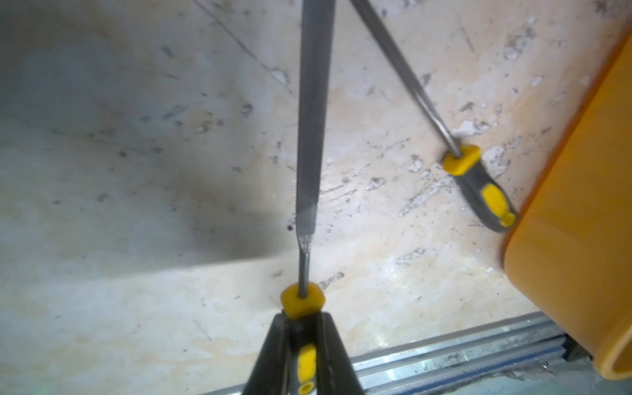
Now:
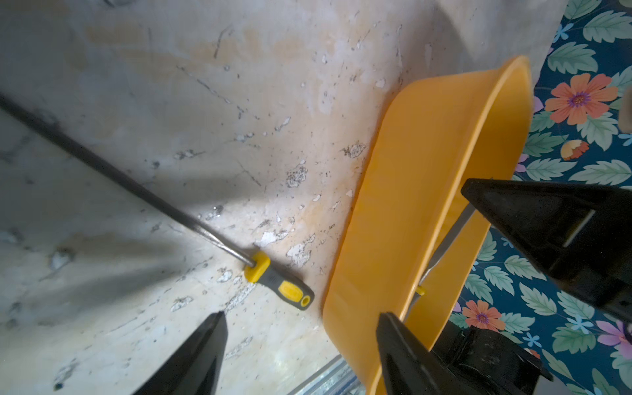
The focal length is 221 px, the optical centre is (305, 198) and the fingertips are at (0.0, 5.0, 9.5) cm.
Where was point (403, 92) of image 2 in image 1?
out of view
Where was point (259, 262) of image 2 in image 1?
[466, 152]
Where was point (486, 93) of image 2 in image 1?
out of view
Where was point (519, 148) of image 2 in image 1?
out of view
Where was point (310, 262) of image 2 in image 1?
[505, 177]
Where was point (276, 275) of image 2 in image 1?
[482, 172]
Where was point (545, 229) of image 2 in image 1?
out of view
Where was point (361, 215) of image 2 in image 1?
[605, 114]
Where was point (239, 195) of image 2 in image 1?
[449, 62]
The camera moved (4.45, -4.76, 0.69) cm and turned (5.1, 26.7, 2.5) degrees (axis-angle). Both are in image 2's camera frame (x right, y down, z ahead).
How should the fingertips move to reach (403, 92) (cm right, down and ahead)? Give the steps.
Match in image 1: out of view, so can't triangulate
Depth: about 15.5 cm
Right of the camera: about 6.9 cm
Down from the camera: about -7.0 cm
Offset = (right, down, depth) - fingertips = (6.9, -7.0, 15.5) - (0.0, 5.0, 9.5) = (6.9, -12.0, 6.0) cm
Would closing now pinch that exact spot? no
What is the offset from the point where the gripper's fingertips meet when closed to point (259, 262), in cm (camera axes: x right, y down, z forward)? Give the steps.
Match in image 1: (466, 152)
Lens distortion: small
Without the rotation = (466, 152) rotated by (-5.1, -26.7, -2.5) degrees = (339, 175)
Parallax in y = 175 - 262 = -87 px
Pixels from centre = 175 - 198 = -23 px
Depth = (focal length * move down - pixels from centre * move ahead) / parallax = (221 * (-4.76) - (-23) * 0.69) / (-87) = (-1051.96 - (-15.87)) / (-87) = -1036.09 / (-87) = 11.9 cm
Right of the camera: about -2.5 cm
Down from the camera: about 3.2 cm
Offset = (right, down, depth) - fingertips = (-2.5, 3.2, 11.9) - (0.0, 5.0, 9.5) = (-2.5, -1.8, 2.4) cm
Would closing now pinch that exact spot? no
